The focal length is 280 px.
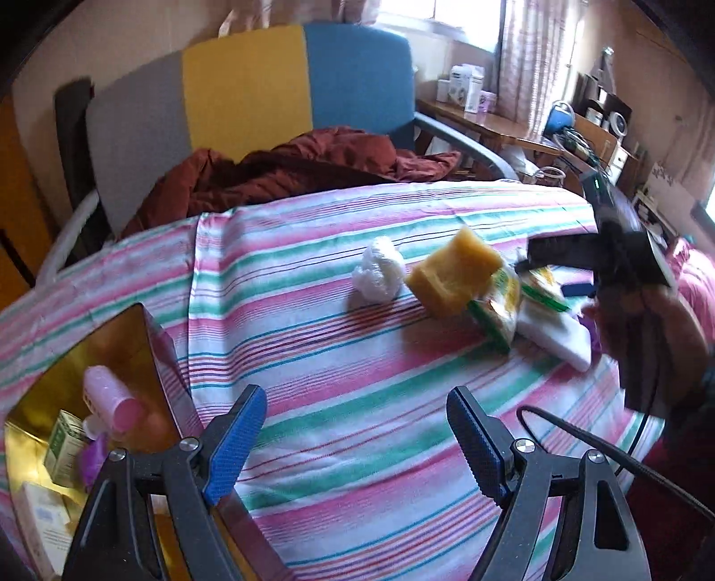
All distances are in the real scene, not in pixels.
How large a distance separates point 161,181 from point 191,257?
0.269 meters

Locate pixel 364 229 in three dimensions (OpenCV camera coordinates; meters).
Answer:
(0.010, -0.102, 0.322)

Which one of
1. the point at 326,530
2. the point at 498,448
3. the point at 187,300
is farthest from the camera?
the point at 187,300

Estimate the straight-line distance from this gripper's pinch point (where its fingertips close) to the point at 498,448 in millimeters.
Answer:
76

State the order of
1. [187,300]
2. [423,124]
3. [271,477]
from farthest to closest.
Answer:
[423,124]
[187,300]
[271,477]

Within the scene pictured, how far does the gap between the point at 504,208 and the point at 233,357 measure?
45.0 cm

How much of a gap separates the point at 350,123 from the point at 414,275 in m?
0.765

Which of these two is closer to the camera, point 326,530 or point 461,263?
point 326,530

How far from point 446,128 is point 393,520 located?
97.2 cm

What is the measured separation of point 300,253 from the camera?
0.947 ft

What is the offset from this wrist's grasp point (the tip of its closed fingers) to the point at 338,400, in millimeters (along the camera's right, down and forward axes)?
(-12, 30, 64)

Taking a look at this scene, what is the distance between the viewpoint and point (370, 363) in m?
0.215

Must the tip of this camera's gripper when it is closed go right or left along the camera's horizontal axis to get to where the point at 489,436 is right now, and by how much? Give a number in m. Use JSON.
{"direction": "right", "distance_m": 0.044}

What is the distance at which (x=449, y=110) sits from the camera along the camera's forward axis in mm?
855

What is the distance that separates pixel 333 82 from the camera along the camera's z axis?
0.617 metres

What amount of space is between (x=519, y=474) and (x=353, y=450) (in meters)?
0.131

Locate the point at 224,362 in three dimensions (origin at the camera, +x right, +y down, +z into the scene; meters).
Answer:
(-0.112, 0.042, 0.214)

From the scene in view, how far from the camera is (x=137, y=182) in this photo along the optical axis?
0.585 metres

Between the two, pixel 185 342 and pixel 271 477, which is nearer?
pixel 271 477

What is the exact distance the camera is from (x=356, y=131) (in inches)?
19.19

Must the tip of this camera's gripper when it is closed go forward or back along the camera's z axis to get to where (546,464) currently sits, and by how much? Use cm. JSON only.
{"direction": "back", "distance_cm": 7.4}

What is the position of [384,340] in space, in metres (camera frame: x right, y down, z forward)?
(0.024, 0.023, 0.229)

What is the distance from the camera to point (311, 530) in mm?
135

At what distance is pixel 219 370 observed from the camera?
20.8 cm

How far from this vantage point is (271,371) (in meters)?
0.205

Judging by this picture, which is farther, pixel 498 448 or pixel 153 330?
pixel 153 330

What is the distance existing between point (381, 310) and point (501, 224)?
0.856 ft
